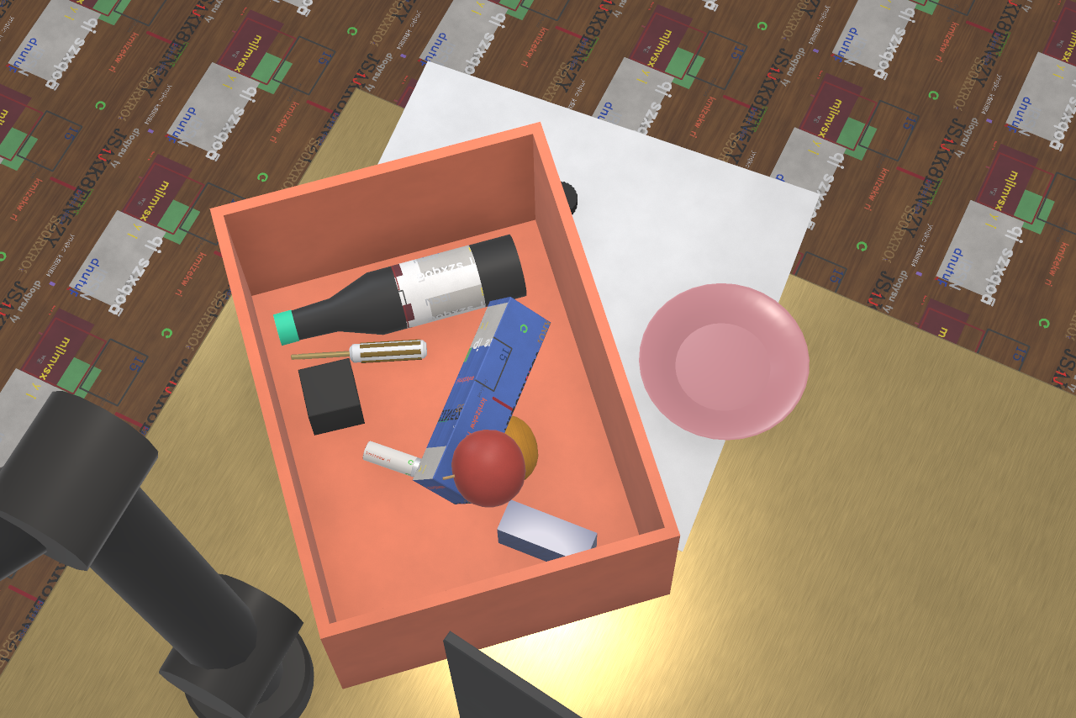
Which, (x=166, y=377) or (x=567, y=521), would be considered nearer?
(x=567, y=521)

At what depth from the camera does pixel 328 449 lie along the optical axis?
1.796 m

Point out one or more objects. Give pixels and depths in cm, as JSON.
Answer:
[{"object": "box", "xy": [483, 388], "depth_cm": 170.1}, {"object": "block", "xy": [542, 533], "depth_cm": 172.1}]

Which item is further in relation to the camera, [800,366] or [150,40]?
[150,40]

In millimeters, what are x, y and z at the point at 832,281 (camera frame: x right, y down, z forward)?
(432, -114, 2873)

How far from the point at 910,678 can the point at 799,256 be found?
125.7 cm

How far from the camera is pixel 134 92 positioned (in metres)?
3.011

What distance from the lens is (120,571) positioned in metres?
1.386

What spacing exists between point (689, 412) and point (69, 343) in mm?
1335

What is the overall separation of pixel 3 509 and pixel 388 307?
575mm

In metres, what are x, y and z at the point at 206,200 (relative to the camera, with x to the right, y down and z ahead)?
(-0.497, -0.237, 2.937)

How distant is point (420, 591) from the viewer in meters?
1.743

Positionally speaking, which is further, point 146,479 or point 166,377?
point 166,377

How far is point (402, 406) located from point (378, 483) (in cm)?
7.8

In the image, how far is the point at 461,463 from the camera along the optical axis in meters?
1.635

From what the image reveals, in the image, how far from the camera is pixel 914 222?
9.543 feet

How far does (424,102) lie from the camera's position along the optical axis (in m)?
1.941

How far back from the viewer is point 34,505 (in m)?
1.277
